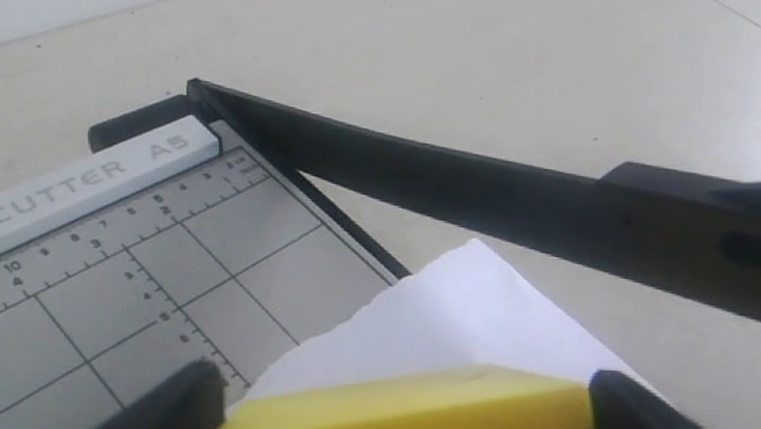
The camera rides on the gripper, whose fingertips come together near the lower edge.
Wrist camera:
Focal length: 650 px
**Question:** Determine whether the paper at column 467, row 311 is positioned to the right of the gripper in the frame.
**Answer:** Yes

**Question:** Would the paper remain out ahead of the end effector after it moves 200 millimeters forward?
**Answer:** No

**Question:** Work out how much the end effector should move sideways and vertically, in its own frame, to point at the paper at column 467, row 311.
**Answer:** 22 millimeters right, 26 millimeters down

